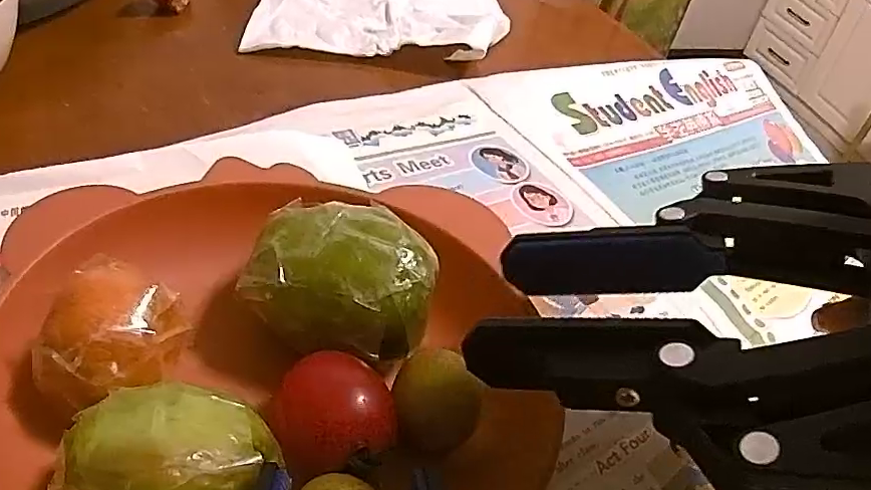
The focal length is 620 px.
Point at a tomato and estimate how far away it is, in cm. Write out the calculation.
Pixel: (332, 414)
Opposite edges: (311, 353), (349, 466)
Apparent size = √((349 − 311)² + (466 − 353)²) = 119 px
True size ≈ 3.0 cm
Depth = focal length × true size / apparent size = 620 × 3.0 / 119 = 15.6 cm
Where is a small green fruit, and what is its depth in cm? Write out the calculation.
Pixel: (438, 396)
Opposite edges: (393, 390), (481, 411)
Apparent size = √((481 − 393)² + (411 − 390)²) = 90 px
True size ≈ 2.3 cm
Depth = focal length × true size / apparent size = 620 × 2.3 / 90 = 15.8 cm
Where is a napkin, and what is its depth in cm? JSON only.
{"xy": [321, 1], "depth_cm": 35.0}
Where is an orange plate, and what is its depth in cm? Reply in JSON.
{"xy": [193, 237], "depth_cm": 19.0}
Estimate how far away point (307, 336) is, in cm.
16.2
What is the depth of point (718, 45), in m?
2.269
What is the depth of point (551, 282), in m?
0.159
